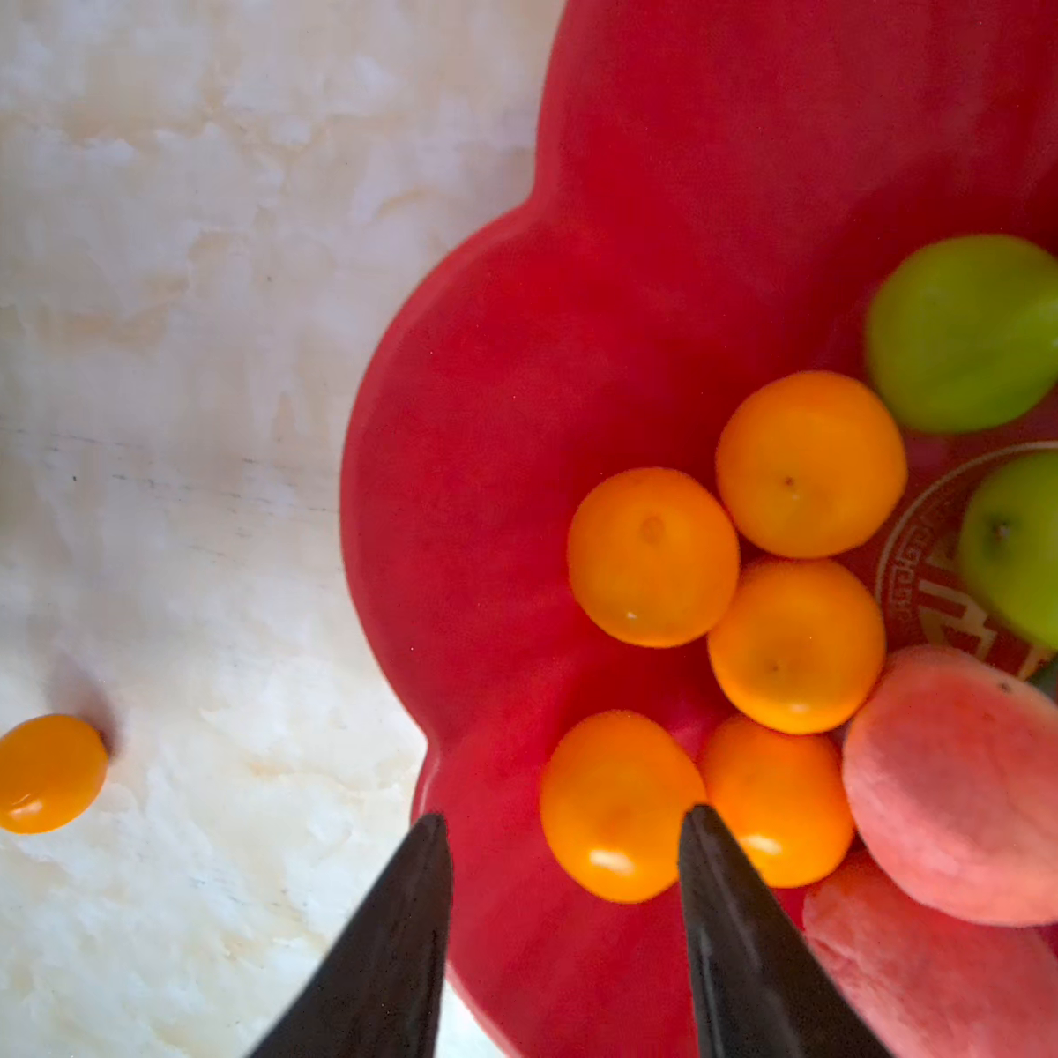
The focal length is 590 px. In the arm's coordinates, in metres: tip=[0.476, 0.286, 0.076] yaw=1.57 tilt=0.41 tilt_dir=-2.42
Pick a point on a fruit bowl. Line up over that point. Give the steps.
Fruit bowl: at (519, 320)
Where the gripper would land: (586, 773)
Gap right in the picture ≈ -0.008 m
Gap up in the picture ≈ 0.076 m
Picture right, in the arm's axes = (cos(yaw), sin(yaw)) = (cos(1.57), sin(1.57)) = (0.001, 1.000)
Picture up, in the arm's axes = (-sin(yaw), cos(yaw)) = (-1.000, 0.001)
Move = gap right × picture right + gap up × picture up = -0.008 × (0.001, 1.000) + 0.076 × (-1.000, 0.001) = (-0.076, -0.008) m
Goal = tip + move = (0.476, 0.286) + (-0.076, -0.008) = (0.400, 0.278) m
Distance to move = √((-0.076)² + (-0.008)²) = 0.076 m
Lined up before the move (within 0.02 m)? 0.076 ≥ 0.02, so no
